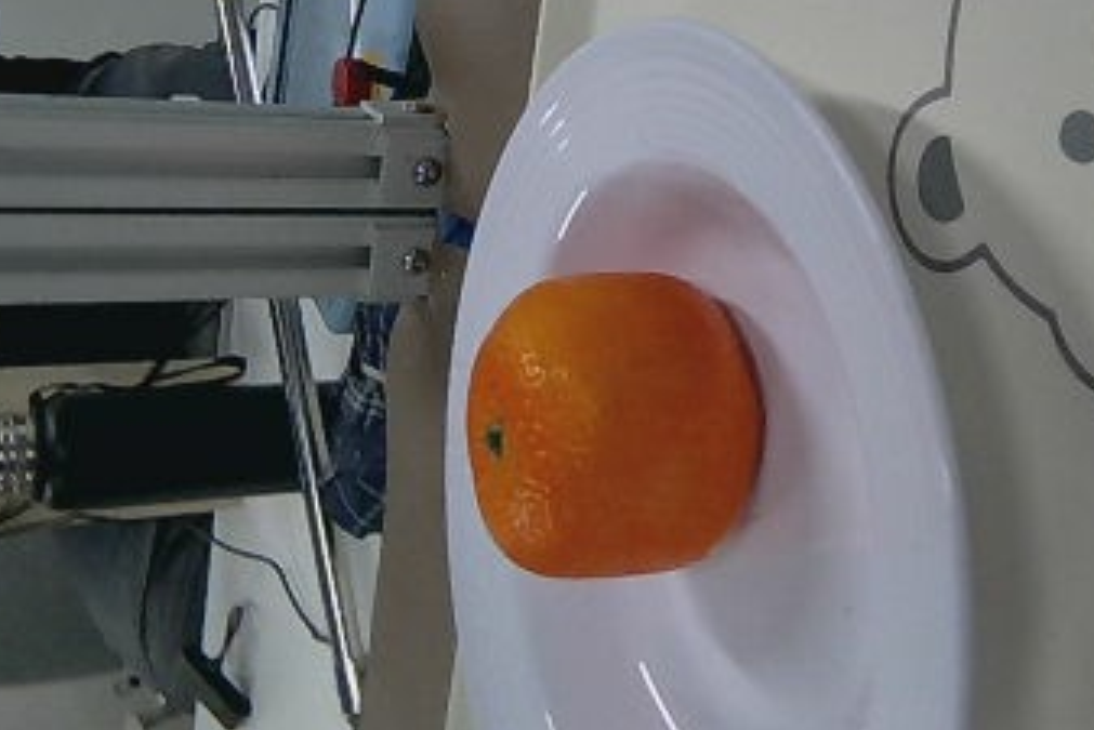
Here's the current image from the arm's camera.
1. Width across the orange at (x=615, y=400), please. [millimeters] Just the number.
67
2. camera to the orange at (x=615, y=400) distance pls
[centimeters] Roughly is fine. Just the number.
32
